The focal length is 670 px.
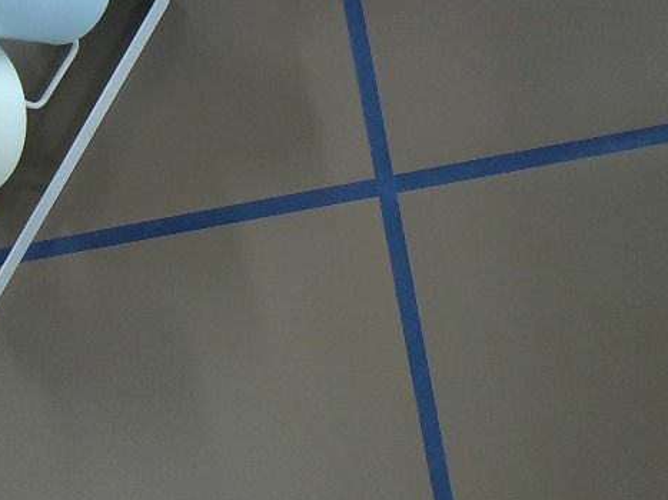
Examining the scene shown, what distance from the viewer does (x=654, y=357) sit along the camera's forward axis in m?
0.356

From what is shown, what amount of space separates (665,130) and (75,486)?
37.3 centimetres

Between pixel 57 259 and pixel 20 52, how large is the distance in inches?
4.64

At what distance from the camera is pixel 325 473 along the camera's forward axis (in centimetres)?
36.2

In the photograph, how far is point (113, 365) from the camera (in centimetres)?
36.6

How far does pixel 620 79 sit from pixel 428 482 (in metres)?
0.237

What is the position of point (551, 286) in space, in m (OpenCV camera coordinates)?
(0.115, 0.019, 0.358)

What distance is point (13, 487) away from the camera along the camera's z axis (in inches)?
14.50

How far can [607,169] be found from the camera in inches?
14.04

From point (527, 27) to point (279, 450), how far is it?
0.865 feet

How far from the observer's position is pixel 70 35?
0.920ft

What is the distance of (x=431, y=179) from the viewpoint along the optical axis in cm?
36.0

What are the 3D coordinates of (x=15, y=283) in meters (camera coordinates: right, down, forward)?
(-0.180, 0.019, 0.368)

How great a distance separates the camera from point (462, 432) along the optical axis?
0.360 metres

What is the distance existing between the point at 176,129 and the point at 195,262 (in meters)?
0.074

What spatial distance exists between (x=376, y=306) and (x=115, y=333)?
0.479 ft

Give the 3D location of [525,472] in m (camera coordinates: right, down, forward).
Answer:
(0.101, 0.118, 0.358)

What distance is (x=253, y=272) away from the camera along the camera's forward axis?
0.363m
